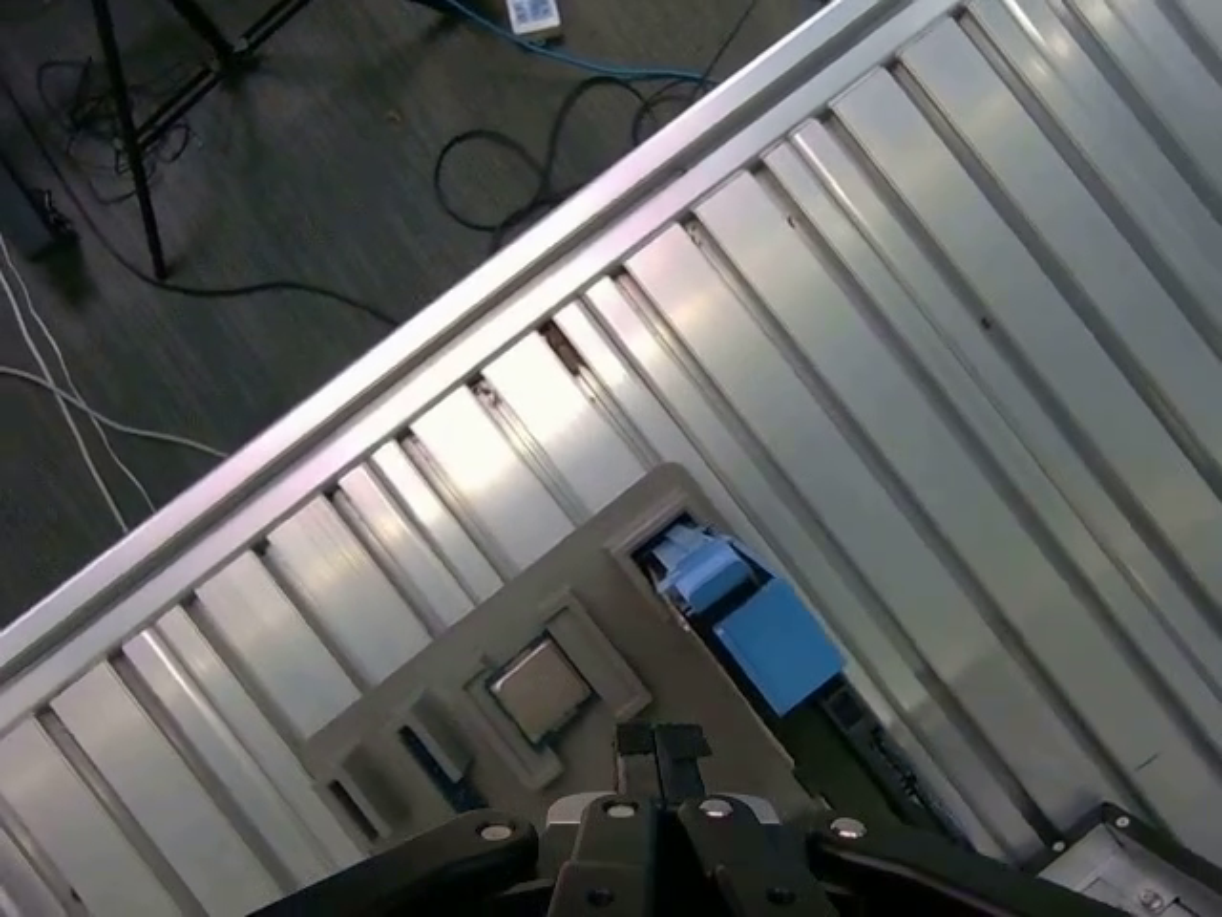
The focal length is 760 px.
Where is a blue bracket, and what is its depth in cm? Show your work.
Position in the image: (770, 631)
Endpoints: (717, 637), (778, 576)
Size in pixels = √((778 - 717)² + (637 - 576)²) = 86 px
Real size ≈ 2.0 cm
Depth = focal length · real size / size in pixels = 760 · 2.0 / 86 = 17.7 cm
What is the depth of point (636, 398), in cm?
34.0
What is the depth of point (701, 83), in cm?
119.8
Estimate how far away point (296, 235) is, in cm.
117.8
